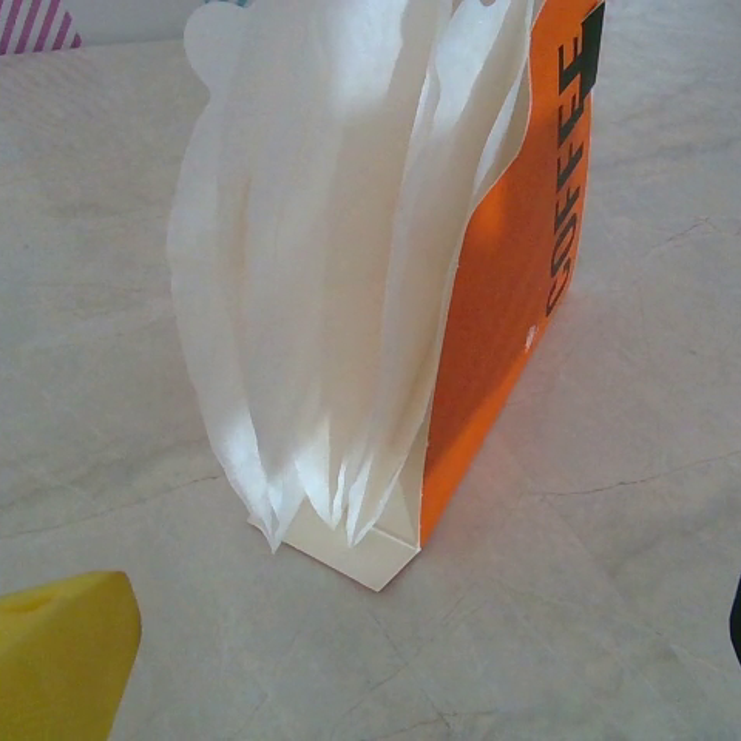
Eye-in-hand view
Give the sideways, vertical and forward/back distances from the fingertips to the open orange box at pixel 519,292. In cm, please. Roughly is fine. right: 2, up: 2 and forward: 9
